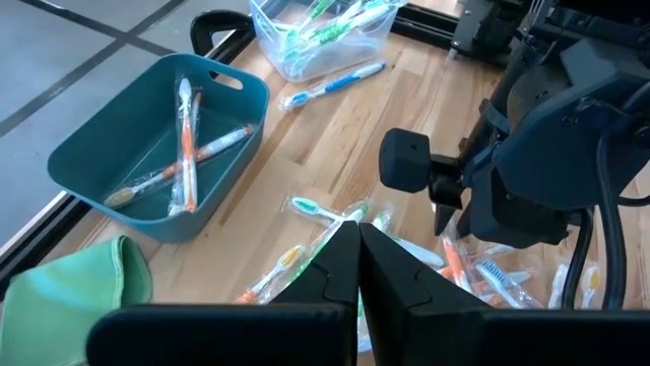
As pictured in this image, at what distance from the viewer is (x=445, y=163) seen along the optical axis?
0.288 metres

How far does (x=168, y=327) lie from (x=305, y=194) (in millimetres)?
352

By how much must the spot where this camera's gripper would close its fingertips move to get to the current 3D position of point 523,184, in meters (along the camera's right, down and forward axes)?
(0.097, -0.020, 0.068)

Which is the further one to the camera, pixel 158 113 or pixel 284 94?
pixel 284 94

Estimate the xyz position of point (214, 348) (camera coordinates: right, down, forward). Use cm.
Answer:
(-1.2, 1.8, 3.5)

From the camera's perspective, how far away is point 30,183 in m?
1.293

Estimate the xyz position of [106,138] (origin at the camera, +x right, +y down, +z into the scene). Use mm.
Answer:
(-231, -49, 342)

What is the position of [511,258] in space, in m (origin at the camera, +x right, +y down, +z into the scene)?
(0.203, 0.080, 0.359)

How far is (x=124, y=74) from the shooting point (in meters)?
1.671

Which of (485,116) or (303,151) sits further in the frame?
(303,151)

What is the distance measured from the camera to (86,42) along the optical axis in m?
1.789

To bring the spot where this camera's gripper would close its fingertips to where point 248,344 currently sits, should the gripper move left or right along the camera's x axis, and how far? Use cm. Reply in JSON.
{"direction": "left", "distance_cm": 1.9}

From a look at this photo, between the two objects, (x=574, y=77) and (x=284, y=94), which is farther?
(x=284, y=94)

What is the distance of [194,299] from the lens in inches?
12.37

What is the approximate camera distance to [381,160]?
29.3 cm

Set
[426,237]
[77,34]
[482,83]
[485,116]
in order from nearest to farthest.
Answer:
[485,116] → [426,237] → [482,83] → [77,34]

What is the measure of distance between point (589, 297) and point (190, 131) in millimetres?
463

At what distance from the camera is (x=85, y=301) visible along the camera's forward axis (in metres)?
0.288

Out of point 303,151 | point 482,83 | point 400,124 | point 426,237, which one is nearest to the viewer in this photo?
point 426,237

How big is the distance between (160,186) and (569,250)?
18.45 inches

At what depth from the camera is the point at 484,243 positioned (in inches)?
14.55

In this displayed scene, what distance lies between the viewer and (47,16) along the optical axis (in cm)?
188.5

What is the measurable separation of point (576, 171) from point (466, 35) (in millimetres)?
470

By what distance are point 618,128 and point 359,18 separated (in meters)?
0.411

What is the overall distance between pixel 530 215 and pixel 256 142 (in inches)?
11.26

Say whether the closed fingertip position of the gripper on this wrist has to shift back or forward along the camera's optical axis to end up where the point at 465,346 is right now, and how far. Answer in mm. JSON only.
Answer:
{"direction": "back", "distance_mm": 71}

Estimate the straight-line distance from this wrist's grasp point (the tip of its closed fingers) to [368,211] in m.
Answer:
0.269
